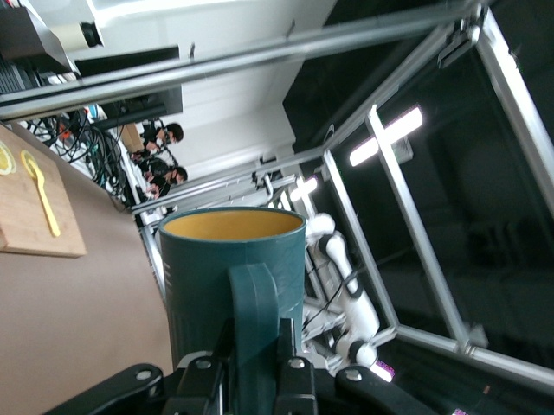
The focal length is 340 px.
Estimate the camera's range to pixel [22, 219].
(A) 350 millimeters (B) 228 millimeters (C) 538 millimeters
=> C
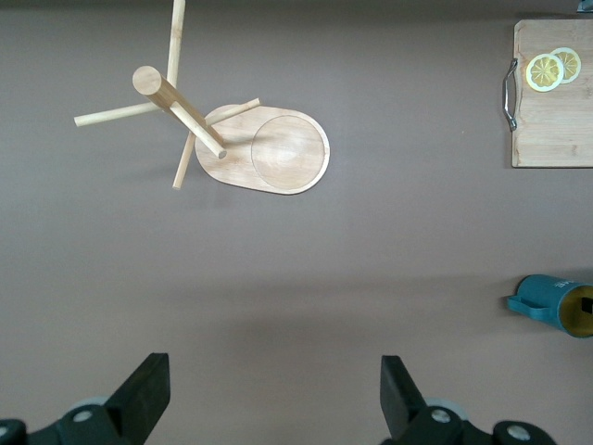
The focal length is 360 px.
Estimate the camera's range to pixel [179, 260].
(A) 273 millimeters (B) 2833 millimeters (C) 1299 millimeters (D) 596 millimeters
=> D
